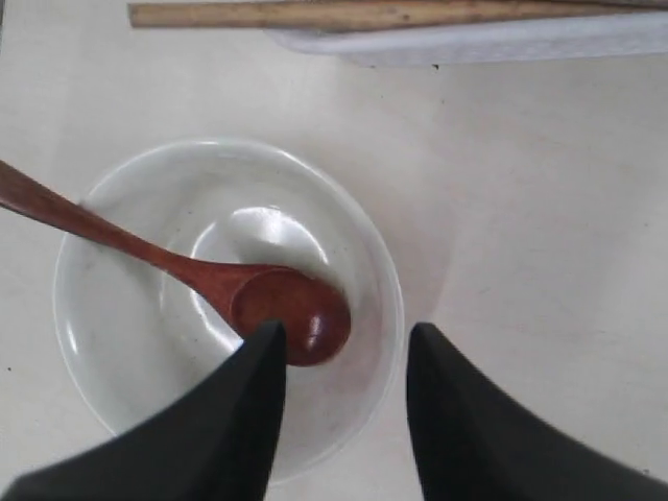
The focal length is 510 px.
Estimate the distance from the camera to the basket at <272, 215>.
I can't tell, because I don't see any basket.
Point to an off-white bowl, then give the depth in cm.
<188, 350>, 24 cm
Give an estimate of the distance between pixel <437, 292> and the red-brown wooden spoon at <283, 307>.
Looks like 7 cm.
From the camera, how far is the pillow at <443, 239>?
I don't see the pillow anywhere in the frame.
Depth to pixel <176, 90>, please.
It's roughly 23 cm from the lens.
